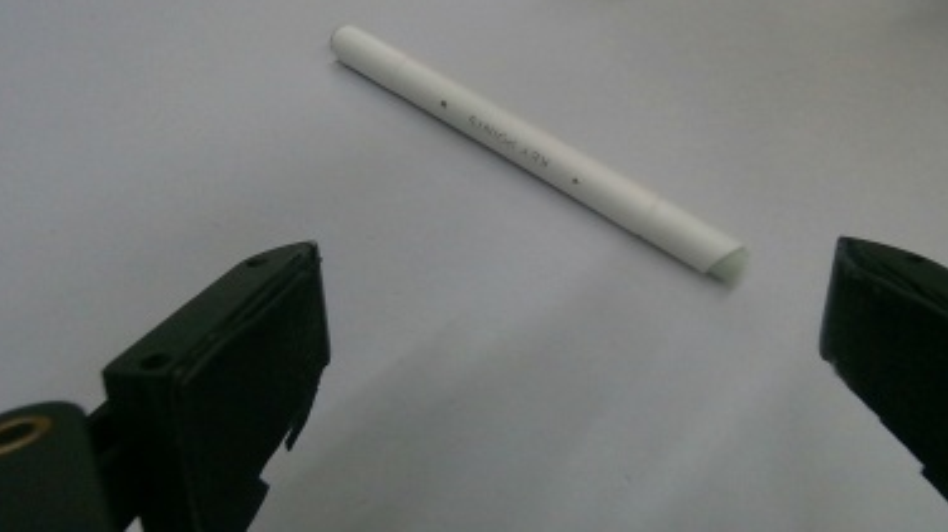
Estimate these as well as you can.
The white pen at <538, 155> sits 15.9 centimetres from the camera.
The white pen at <538, 155> has a width of 1.2 centimetres.
The longest visible dimension of the white pen at <538, 155> is 14.6 centimetres.
